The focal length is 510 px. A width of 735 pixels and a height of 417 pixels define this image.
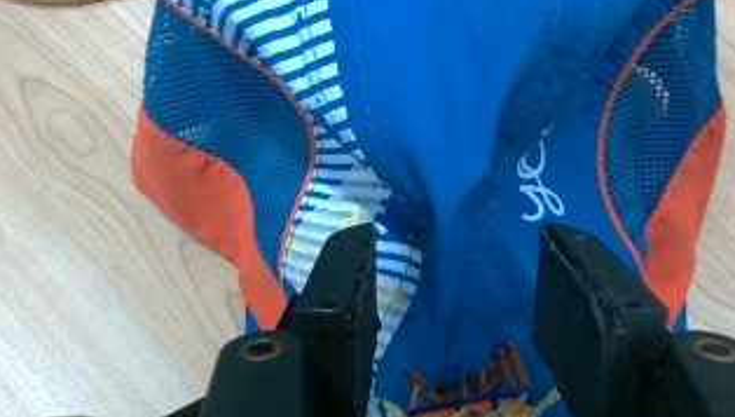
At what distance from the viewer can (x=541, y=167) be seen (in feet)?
0.412

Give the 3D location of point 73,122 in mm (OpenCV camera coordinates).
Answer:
(-117, -34, 217)

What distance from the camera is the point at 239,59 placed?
0.132 meters

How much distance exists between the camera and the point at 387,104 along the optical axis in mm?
92

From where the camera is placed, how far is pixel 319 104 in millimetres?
101

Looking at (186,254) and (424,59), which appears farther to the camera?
(186,254)

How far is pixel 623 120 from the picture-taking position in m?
0.134

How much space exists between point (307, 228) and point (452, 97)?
0.184 feet

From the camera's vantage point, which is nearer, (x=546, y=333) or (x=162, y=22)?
(x=546, y=333)

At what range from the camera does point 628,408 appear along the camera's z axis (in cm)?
6.8

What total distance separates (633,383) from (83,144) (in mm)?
216

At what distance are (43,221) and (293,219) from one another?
0.426 feet

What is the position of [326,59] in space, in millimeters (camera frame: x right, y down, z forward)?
(-7, -28, 98)

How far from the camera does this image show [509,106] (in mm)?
93

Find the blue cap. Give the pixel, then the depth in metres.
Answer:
[471,92], 0.090 metres

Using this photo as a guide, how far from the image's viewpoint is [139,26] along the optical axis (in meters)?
0.224

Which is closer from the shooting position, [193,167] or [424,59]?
[424,59]

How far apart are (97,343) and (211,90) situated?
113 mm
